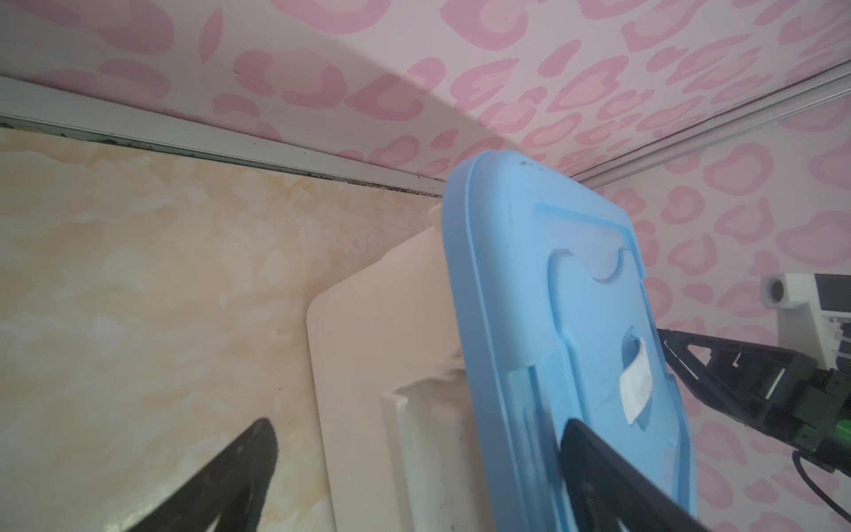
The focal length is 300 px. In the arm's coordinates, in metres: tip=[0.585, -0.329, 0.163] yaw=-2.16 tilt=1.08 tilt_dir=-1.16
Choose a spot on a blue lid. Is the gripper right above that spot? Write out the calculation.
Blue lid: pixel (536, 379)
Spot straight below the gripper: (244, 415)
Error right in the picture ≈ 0.017 m
Error up in the picture ≈ 0.015 m
Picture right, in the arm's axes = (cos(yaw), sin(yaw)) = (cos(-2.16), sin(-2.16)) = (-0.556, -0.831)
Picture up, in the arm's axes = (-sin(yaw), cos(yaw)) = (0.831, -0.556)
Move = error right × picture right + error up × picture up = 0.017 × (-0.556, -0.831) + 0.015 × (0.831, -0.556) = (0.003, -0.022) m
Target = tip + move = (0.585, -0.329) + (0.003, -0.022) = (0.588, -0.351) m
Length of the move = √(0.003² + (-0.022)²) = 0.022 m
Lined up (within 0.02 m)? 0.022 ≥ 0.02, so no
